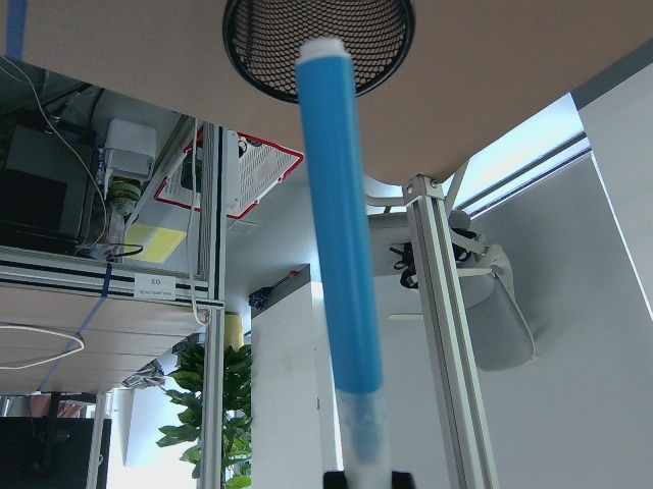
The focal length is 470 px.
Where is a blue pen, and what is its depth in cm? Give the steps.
Location: (343, 224)
Opposite edges: (320, 266), (370, 262)
Apparent span = √((370 − 320)² + (266 − 262)²) = 50 px
Actual span ≈ 1.2 cm
Depth = focal length × actual span ÷ apparent span = 470 × 1.2 ÷ 50 = 11.3 cm
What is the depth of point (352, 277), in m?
0.115
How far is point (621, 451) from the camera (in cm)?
143.2
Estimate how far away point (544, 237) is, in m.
1.774
